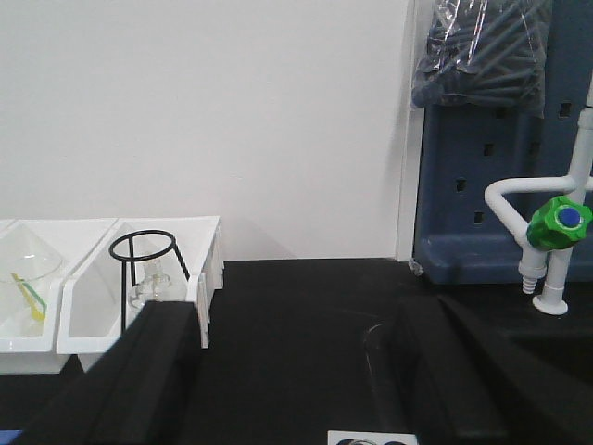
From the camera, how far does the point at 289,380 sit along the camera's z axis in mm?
533

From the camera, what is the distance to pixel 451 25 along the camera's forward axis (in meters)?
0.570

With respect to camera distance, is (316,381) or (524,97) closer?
(316,381)

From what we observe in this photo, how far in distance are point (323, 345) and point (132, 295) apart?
9.82 inches

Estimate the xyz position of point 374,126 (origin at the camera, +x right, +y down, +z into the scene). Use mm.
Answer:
(124, -129, 701)

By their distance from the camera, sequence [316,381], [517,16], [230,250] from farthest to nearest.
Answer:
[230,250] → [517,16] → [316,381]

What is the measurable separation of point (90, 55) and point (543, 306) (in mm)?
729

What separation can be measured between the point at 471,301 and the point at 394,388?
0.210 metres

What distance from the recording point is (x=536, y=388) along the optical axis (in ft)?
0.249

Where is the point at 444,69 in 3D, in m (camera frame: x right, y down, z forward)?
(0.188, -0.178, 0.576)

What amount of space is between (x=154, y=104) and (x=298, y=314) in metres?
0.378

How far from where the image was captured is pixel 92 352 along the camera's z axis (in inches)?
20.19

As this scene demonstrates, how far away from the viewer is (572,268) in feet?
2.181

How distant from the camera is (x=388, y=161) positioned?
0.722 m

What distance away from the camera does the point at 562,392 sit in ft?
0.245

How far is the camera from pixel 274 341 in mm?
597

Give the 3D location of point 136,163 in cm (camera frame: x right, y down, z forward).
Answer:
(-24.8, -7.5, 72.9)

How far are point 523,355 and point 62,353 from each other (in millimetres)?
527

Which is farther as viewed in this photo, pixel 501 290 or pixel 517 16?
pixel 501 290

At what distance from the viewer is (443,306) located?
0.110 metres

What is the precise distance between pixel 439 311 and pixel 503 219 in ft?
1.425

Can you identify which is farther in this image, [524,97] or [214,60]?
[214,60]

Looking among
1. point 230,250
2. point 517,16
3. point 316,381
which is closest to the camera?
point 316,381
